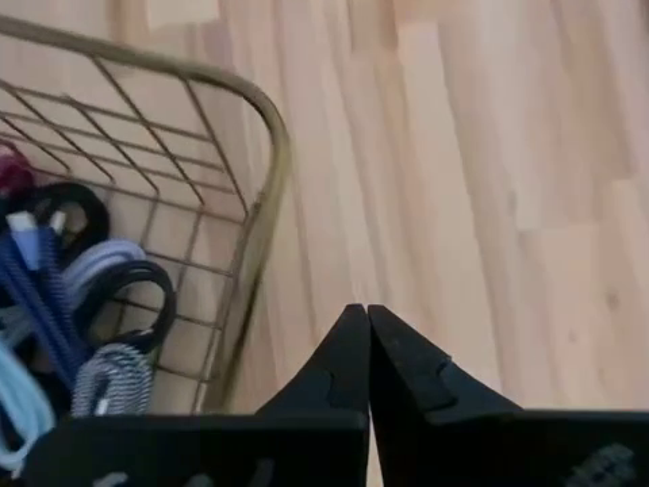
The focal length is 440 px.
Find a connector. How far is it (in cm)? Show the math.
Position in the image: (22, 221)
Edges: (19, 213), (33, 269)
Apparent span = √((33 − 19)² + (269 − 213)²) = 58 px
Physical span ≈ 2.7 cm
Distance from the camera = focal length × physical span ÷ apparent span = 440 × 2.7 ÷ 58 = 20.5 cm
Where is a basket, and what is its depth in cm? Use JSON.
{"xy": [123, 123], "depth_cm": 24.5}
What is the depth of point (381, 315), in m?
0.099
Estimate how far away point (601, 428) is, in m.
0.036
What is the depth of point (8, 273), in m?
0.189
